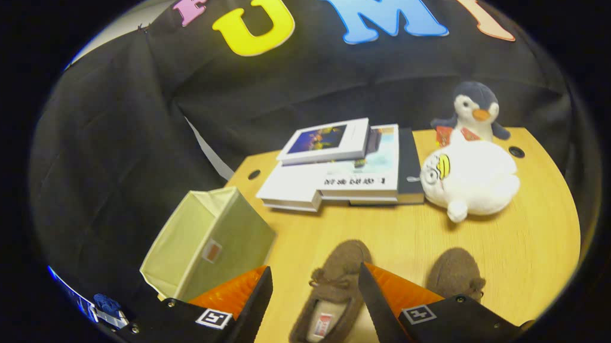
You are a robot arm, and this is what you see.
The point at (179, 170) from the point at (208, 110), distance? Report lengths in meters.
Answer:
Approximately 0.41 meters.
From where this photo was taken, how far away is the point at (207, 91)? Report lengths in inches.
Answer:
Approximately 31 inches.
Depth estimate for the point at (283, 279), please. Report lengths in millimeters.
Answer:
Approximately 323 millimeters.
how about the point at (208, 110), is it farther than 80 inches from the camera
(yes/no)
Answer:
No.
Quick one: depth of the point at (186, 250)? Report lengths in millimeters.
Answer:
Approximately 378 millimeters.
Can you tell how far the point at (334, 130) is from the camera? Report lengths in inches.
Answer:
Approximately 21 inches.
